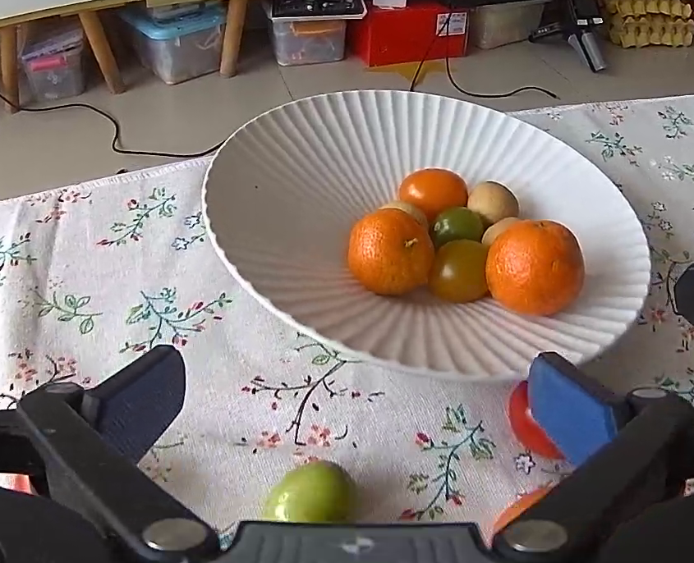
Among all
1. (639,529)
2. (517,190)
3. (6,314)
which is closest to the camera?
(639,529)

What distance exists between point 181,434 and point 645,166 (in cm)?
33.5

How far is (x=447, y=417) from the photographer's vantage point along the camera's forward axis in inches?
9.37

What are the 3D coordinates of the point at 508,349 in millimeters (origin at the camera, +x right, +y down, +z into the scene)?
(61, 26, 224)

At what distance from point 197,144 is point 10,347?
2.538ft

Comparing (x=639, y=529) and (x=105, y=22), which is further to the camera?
(x=105, y=22)

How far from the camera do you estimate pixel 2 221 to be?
317 millimetres

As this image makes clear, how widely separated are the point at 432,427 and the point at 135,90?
1.055m

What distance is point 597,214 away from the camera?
29.1 cm

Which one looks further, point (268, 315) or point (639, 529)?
point (268, 315)

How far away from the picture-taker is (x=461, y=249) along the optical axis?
10.44 inches

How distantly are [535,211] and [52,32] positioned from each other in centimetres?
104.2

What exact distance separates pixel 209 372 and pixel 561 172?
0.209m

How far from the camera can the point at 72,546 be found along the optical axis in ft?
0.189

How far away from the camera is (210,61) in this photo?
3.677 ft

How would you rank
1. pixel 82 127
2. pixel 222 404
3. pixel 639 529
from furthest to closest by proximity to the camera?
pixel 82 127 > pixel 222 404 > pixel 639 529

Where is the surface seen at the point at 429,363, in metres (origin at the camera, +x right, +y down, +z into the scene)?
(0.028, 0.028, 0.206)

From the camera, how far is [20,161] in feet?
3.047

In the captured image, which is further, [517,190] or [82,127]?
[82,127]

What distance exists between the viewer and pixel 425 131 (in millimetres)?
340

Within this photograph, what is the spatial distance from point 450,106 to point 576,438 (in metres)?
0.270

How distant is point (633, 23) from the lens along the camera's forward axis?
1280 mm

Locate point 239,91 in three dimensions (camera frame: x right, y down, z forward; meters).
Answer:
(-0.204, -0.354, 1.098)
